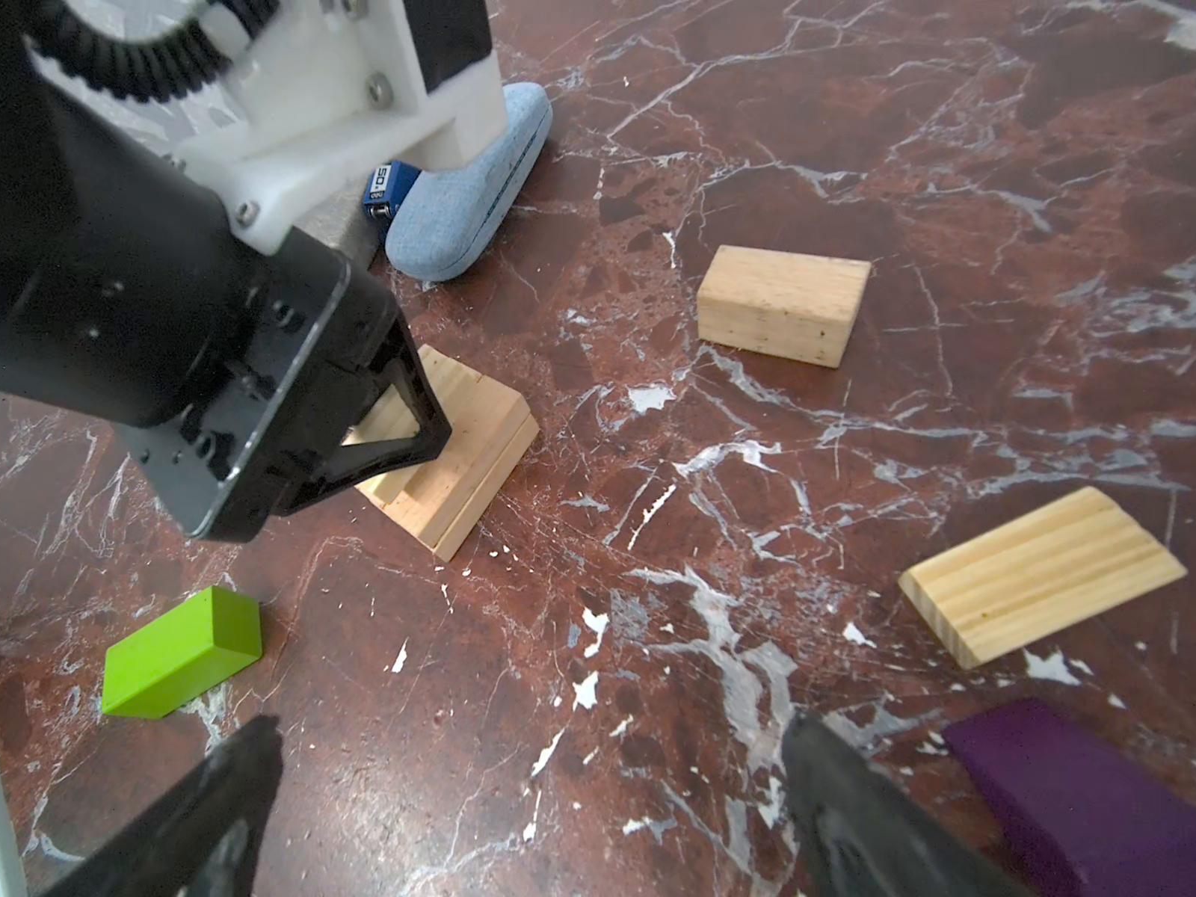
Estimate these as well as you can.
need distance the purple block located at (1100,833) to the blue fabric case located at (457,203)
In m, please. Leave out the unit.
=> 0.34
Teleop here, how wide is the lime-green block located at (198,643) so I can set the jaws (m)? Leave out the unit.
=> 0.04
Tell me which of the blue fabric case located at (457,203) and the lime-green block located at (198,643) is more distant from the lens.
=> blue fabric case
